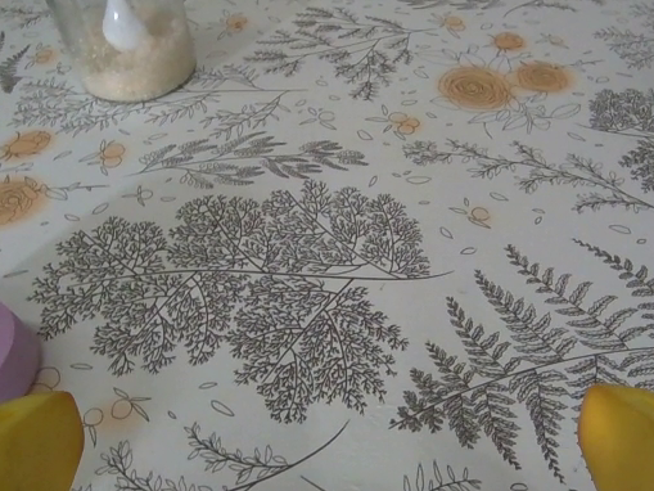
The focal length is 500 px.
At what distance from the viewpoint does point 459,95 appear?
0.888 feet

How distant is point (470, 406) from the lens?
168mm

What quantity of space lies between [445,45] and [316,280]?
0.186 m

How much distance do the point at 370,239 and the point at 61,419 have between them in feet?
0.465

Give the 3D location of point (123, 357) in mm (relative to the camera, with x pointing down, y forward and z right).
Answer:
(40, 178, -72)

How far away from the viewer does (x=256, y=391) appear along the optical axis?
17.1cm

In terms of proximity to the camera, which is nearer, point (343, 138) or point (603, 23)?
point (343, 138)

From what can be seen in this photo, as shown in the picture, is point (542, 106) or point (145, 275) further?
point (542, 106)

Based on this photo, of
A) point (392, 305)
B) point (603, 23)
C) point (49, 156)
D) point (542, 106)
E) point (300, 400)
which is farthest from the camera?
point (603, 23)

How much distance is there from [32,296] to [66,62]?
0.166 meters

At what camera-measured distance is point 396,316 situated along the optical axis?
18.8 centimetres

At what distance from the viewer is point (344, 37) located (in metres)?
0.305

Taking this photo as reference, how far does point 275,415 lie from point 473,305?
83 millimetres

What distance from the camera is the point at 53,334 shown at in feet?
0.601

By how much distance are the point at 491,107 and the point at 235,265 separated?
16.1cm

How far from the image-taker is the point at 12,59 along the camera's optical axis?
29.2cm

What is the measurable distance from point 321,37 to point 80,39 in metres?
0.137

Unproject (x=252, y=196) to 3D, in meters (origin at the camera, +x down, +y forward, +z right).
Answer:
(-0.022, 0.225, -0.034)

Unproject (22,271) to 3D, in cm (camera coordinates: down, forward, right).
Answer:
(1.1, 20.0, -12.2)

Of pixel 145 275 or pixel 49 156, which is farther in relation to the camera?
pixel 49 156

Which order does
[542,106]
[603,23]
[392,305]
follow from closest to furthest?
[392,305]
[542,106]
[603,23]

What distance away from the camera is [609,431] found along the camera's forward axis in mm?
87

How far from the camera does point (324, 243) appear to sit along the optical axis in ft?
0.686
